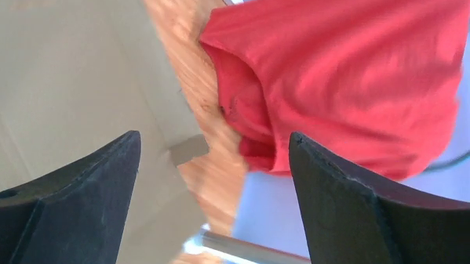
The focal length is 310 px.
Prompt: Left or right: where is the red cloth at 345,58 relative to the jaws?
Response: right

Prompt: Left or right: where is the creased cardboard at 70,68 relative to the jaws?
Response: left

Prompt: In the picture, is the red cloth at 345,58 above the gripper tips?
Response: yes

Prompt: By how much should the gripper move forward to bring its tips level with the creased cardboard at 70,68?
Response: about 21.4 cm

